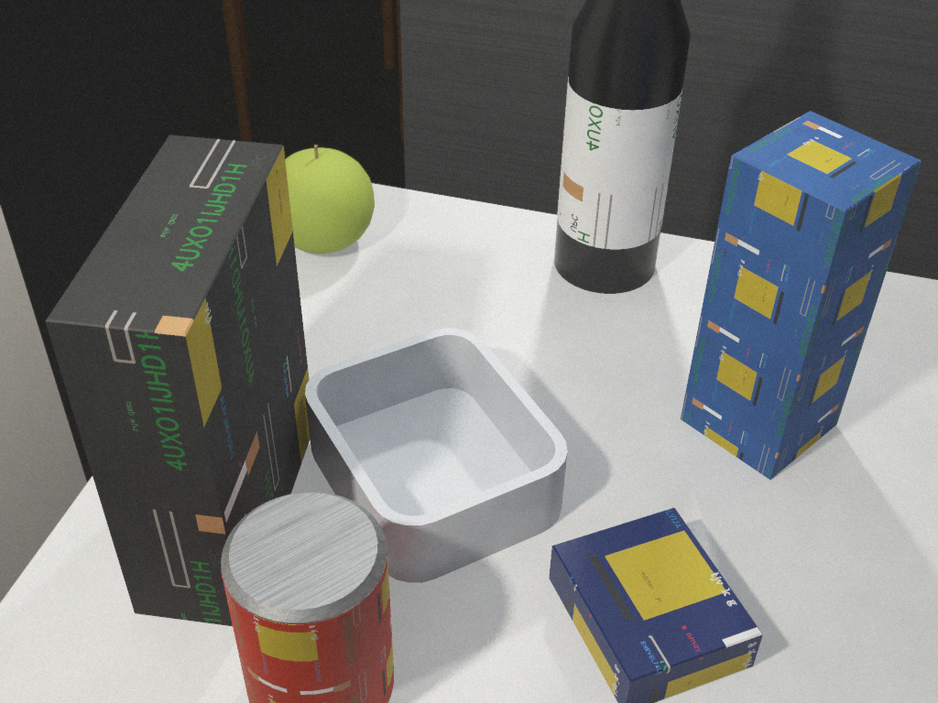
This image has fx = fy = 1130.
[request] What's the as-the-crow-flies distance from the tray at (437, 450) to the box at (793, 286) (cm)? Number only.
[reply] 24
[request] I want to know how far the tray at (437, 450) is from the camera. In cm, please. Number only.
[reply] 70
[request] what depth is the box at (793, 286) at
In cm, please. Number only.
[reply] 60
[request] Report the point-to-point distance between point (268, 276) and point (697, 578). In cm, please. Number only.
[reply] 27
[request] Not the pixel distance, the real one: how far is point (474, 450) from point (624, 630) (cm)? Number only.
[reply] 17
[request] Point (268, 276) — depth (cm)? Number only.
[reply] 58
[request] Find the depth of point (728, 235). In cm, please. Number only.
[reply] 62
